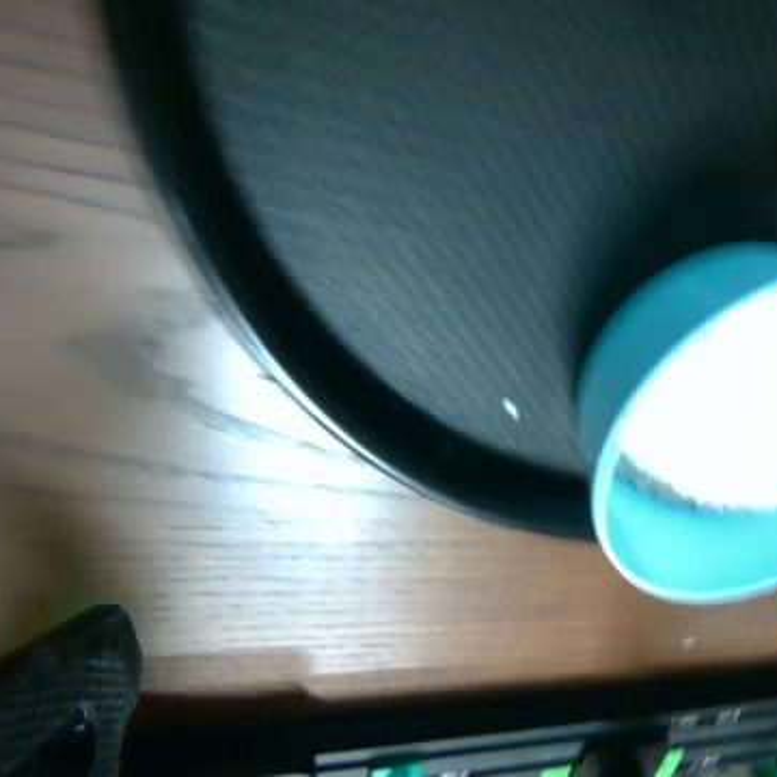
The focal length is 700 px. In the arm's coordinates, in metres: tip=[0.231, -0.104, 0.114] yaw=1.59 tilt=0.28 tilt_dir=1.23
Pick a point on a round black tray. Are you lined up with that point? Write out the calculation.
Round black tray: pixel (443, 165)
Spot straight below the gripper: (354, 287)
Error right in the image ≈ 0.026 m
Error up in the image ≈ 0.032 m
Image right, in the arm's axes = (cos(yaw), sin(yaw)) = (cos(1.59), sin(1.59)) = (-0.019, 1.000)
Image up, in the arm's axes = (-sin(yaw), cos(yaw)) = (-1.000, -0.019)
Move = error right × image right + error up × image up = 0.026 × (-0.019, 1.000) + 0.032 × (-1.000, -0.019) = (-0.032, 0.025) m
Target = tip + move = (0.231, -0.104) + (-0.032, 0.025) = (0.199, -0.079) m
Distance to move = √((-0.032)² + 0.025²) = 0.041 m
Lined up (within 0.02 m)? 0.041 ≥ 0.02, so no
